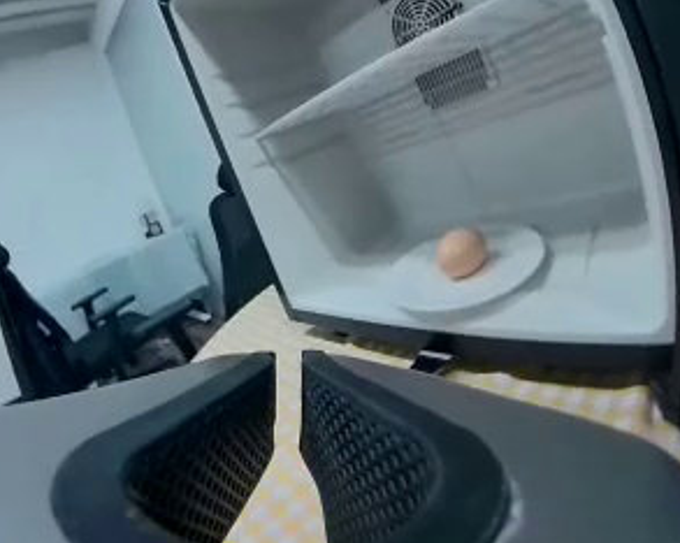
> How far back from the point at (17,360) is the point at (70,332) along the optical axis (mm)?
approximately 692mm
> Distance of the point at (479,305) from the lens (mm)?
approximately 291mm
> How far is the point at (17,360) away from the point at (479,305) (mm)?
approximately 1745mm
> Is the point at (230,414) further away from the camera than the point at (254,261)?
no
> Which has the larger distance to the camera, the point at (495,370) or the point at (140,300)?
the point at (140,300)
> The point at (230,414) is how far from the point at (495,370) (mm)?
approximately 260mm
